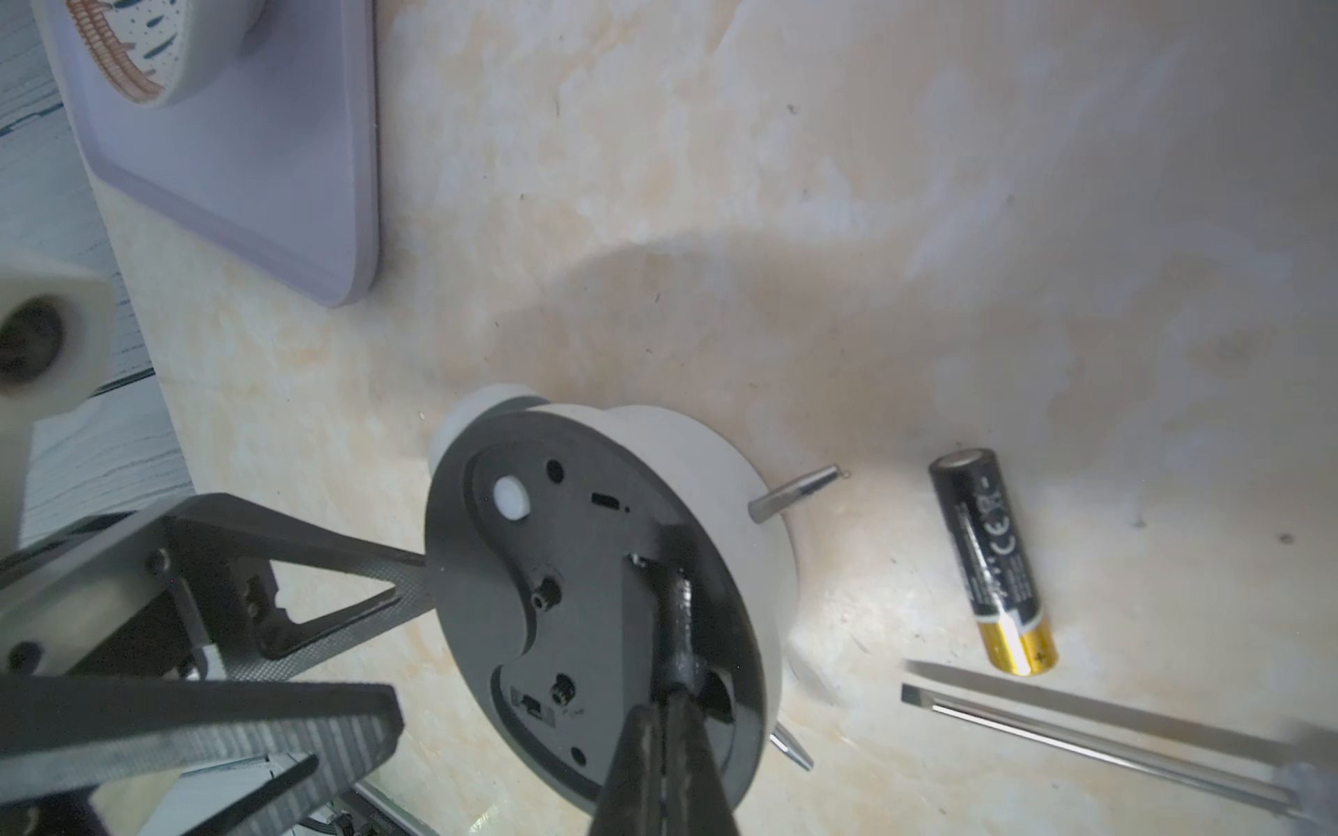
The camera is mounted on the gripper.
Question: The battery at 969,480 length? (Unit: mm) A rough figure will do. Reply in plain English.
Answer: It comes to about 51 mm.

